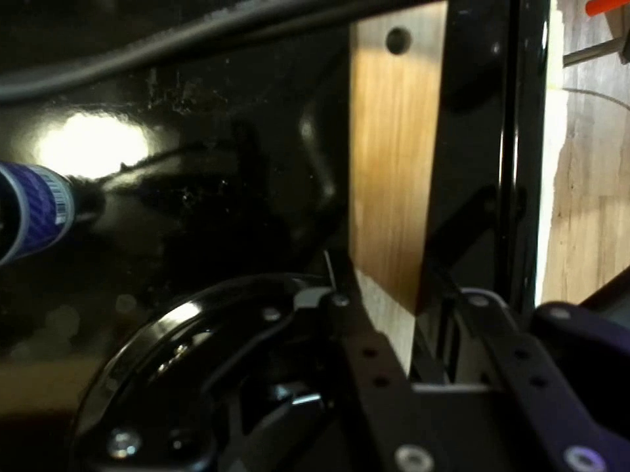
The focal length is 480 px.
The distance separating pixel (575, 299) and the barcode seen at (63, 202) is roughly 1573 mm.
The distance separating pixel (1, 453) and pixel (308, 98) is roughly 256 mm.
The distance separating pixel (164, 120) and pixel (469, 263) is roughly 208 mm.
